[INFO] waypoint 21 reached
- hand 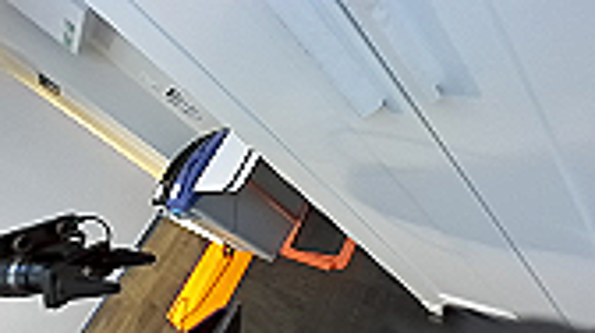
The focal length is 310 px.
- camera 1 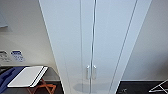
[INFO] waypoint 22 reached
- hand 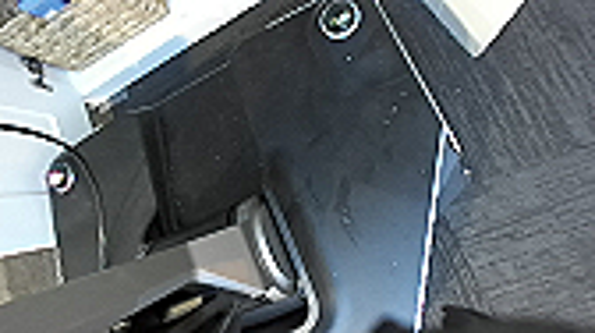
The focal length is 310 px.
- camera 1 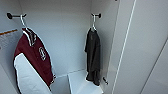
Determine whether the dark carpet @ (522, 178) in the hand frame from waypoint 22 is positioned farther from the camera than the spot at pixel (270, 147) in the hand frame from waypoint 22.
yes

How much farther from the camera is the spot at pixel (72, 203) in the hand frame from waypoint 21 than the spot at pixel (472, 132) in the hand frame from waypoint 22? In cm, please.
129.2

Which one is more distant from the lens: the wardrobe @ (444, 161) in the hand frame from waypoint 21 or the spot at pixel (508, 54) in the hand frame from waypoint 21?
wardrobe @ (444, 161) in the hand frame from waypoint 21

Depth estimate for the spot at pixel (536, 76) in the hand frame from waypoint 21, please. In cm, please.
26.0

